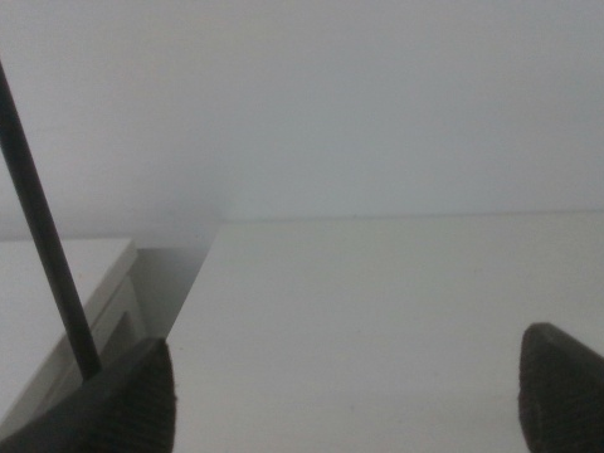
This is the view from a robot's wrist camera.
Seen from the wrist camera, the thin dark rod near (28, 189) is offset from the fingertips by 22.7 centimeters left.
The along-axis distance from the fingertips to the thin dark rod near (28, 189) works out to 30.1 centimeters.
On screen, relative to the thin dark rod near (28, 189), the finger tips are lower.
